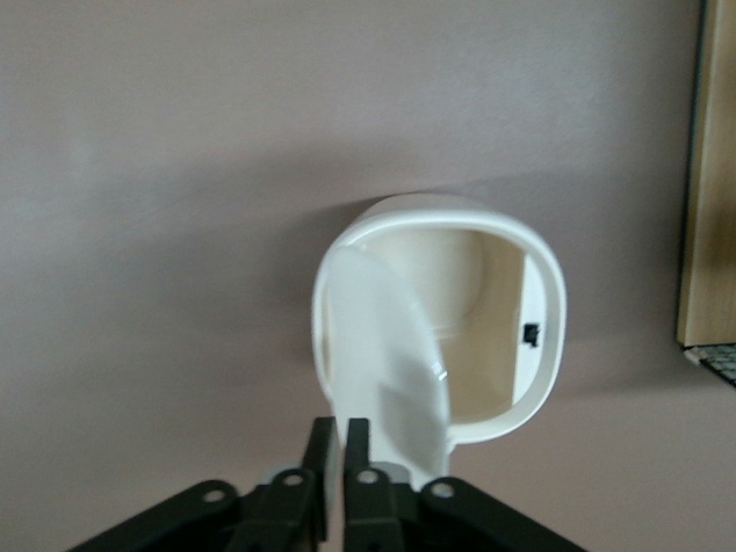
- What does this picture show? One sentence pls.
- A black gripper in front of an open, rounded white container on a plain greyish surface.
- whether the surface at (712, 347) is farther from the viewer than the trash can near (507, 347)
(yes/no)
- yes
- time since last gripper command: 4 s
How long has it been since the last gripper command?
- 4 s
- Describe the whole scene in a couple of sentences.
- A rounded white container with a cream interior sits on a plain greyish-beige surface, with a white flap or lid angled across its left side. Black gripper fingers come in from the bottom edge, close to the flap. Part of a light wood-coloured object is visible at the right edge.
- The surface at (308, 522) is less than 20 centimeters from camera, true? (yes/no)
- yes
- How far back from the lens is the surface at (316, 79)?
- Looks like 32.7 centimeters.
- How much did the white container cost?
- Can't tell its price from a photo.
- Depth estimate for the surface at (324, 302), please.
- The camera is 23.3 centimeters from the surface at (324, 302).
